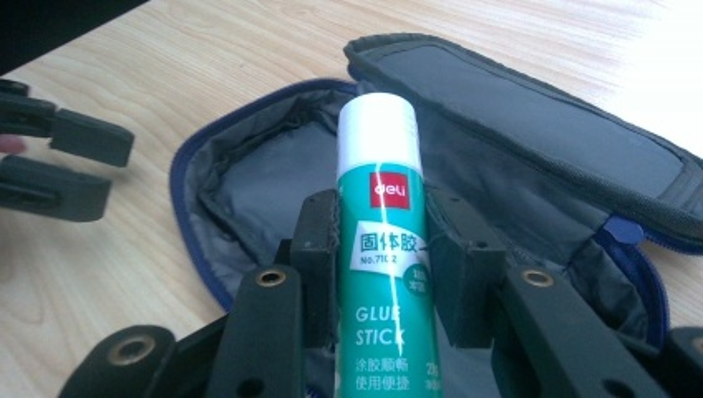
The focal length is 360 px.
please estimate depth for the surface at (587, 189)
15 centimeters
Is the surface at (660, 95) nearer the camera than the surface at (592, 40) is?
yes
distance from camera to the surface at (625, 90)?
25 centimeters
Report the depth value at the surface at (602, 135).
19 centimeters
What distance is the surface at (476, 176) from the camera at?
19 centimeters
